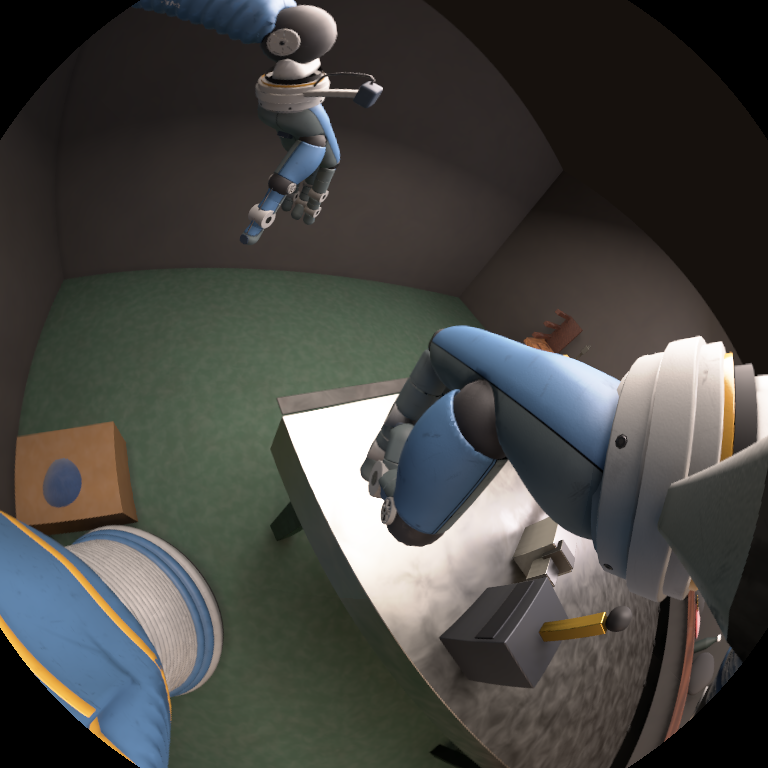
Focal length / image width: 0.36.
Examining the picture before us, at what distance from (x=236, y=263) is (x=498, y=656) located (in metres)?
2.246

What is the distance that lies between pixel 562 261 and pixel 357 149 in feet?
7.969

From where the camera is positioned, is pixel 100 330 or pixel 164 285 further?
pixel 164 285

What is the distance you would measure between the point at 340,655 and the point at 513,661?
927 millimetres

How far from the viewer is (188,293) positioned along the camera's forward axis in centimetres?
133.6

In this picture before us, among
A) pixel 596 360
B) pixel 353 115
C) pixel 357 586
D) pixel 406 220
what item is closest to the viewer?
pixel 357 586

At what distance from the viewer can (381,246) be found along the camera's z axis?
2215 mm

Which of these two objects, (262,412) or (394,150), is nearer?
(262,412)

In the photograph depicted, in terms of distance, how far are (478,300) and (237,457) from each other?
10.759 ft

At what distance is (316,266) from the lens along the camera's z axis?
6.814 feet

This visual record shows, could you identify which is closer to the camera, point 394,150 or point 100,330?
point 100,330

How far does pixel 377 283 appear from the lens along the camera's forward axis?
2561 mm

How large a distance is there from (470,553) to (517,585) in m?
0.103

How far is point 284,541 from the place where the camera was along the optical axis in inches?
35.12

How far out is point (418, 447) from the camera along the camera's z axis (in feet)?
0.406

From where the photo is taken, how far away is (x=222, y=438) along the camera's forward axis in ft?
3.315

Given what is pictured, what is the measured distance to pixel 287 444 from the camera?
376mm

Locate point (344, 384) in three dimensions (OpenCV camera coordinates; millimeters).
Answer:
(-226, 3, 1555)

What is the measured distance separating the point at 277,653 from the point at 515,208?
3949 mm

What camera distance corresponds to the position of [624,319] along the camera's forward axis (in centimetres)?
199.7

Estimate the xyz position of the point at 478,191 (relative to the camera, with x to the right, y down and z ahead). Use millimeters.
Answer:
(896, -1825, 2046)

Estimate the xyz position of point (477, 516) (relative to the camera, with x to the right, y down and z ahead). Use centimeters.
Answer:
(16.9, 24.0, 43.6)

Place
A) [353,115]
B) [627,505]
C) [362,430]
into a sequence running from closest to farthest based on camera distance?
1. [627,505]
2. [362,430]
3. [353,115]
